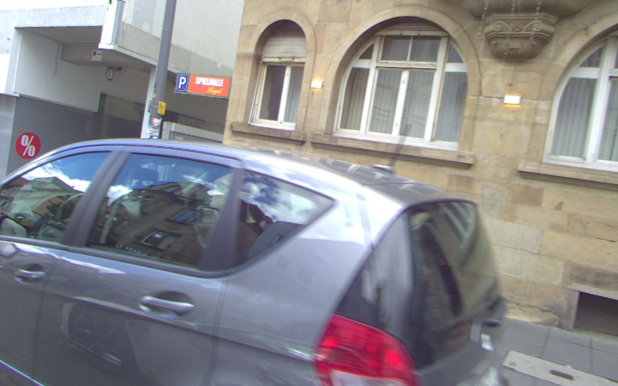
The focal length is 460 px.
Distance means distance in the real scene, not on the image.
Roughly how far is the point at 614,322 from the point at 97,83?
13402mm

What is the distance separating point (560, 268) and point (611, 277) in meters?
0.50

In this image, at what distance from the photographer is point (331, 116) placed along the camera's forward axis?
7.15 metres

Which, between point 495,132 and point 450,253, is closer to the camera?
point 450,253

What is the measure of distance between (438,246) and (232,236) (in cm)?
195

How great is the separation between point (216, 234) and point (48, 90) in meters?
11.0

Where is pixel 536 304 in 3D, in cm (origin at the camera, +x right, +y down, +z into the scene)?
(269, 127, 551)

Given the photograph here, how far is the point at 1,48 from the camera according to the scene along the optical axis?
11.4 metres

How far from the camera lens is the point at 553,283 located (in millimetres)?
5471

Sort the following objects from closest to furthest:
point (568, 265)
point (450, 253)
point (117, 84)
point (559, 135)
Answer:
1. point (450, 253)
2. point (568, 265)
3. point (559, 135)
4. point (117, 84)

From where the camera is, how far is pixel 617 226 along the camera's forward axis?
5.19 meters

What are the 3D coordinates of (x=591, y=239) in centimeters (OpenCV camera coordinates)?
(322, 51, 532)

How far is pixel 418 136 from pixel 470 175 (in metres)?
1.37

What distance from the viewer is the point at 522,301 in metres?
5.59

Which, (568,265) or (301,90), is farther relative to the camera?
(301,90)

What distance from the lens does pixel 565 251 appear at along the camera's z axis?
544 centimetres

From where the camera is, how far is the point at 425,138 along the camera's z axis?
6.60 metres

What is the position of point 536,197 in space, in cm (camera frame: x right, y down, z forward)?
(274, 4, 561)

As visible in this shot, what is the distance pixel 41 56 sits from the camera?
38.8ft

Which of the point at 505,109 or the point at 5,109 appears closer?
the point at 505,109

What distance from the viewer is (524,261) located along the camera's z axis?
562 cm

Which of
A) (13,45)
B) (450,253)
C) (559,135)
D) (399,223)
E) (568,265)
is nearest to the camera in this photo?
(399,223)

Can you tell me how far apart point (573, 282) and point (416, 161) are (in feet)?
7.64
